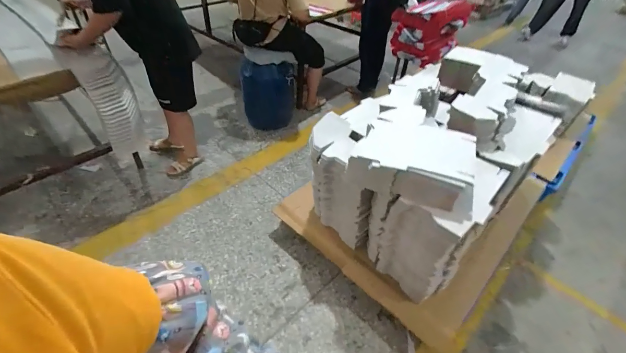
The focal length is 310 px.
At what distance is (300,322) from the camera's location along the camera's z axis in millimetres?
1305

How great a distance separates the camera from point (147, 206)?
1701mm

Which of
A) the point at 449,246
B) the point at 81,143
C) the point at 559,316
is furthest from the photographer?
the point at 81,143

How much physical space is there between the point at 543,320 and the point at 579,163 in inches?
42.73

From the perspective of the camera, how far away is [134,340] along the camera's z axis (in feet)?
0.852

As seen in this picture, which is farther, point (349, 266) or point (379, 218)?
point (349, 266)

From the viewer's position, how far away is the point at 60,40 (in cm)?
141.8

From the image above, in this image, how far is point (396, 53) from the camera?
79.35 inches

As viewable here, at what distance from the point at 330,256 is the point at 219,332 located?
3.759ft

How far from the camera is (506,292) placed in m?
1.530

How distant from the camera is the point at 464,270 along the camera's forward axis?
135.6 cm

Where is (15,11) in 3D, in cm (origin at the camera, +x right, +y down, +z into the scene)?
(-172.5, -95.9, 181.0)

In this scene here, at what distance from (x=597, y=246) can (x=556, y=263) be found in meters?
0.215

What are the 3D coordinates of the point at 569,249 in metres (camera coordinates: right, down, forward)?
(1.375, 0.390, 1.671)

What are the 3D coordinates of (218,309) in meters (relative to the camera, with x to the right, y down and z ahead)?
(-0.111, 0.156, 0.365)

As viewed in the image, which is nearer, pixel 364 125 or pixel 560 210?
pixel 364 125

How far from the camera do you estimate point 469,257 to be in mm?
1393

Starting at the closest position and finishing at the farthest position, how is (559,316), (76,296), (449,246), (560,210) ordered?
(76,296), (449,246), (559,316), (560,210)

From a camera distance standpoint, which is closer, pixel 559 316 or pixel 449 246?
pixel 449 246

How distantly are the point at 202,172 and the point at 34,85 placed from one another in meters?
0.857

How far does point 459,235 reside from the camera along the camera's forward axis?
97.8 centimetres

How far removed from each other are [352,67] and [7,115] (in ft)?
6.948

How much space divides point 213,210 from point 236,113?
0.943 m
